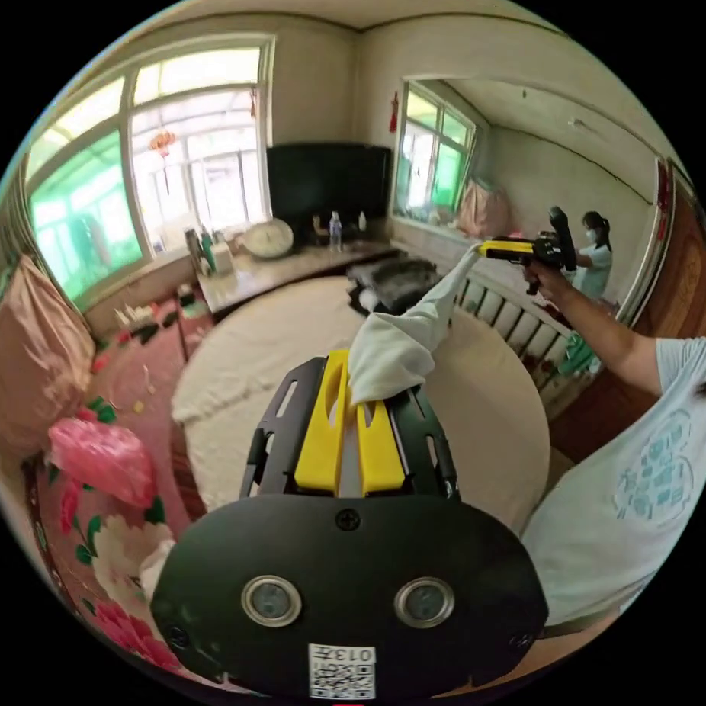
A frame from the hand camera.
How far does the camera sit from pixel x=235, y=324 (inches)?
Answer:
33.1
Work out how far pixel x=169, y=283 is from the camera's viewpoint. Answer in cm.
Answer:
109.5
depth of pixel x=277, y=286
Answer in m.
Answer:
1.029
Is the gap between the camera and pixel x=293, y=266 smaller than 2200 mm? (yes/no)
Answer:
yes
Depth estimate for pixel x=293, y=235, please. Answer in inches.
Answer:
50.3
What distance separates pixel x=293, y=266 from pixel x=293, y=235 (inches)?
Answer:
11.9
